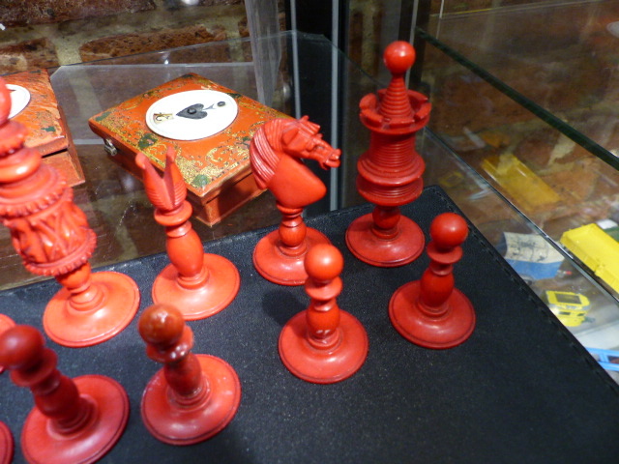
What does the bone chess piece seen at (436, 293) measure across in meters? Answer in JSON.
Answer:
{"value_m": 0.026}
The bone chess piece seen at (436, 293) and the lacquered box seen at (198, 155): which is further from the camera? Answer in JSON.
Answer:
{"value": "lacquered box"}
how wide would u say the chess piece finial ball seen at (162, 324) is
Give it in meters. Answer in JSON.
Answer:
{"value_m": 0.013}
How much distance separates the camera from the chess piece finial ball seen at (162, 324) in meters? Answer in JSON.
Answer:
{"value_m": 0.201}
